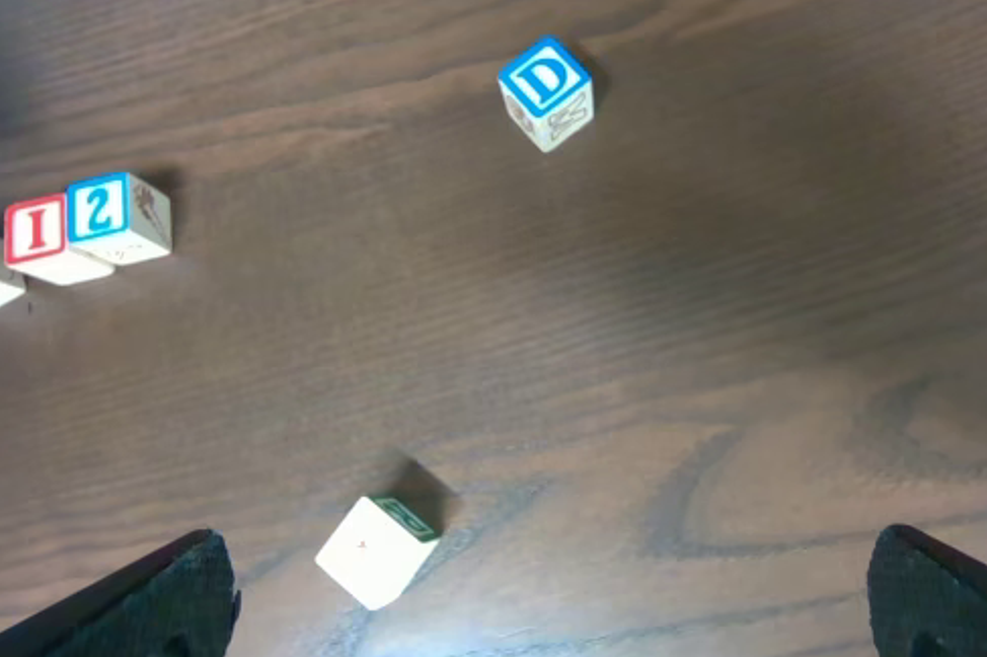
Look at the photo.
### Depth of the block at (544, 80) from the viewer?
Approx. 276 mm

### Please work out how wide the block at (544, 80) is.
Approx. 34 mm

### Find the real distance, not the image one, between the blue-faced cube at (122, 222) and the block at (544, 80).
Approx. 193 mm

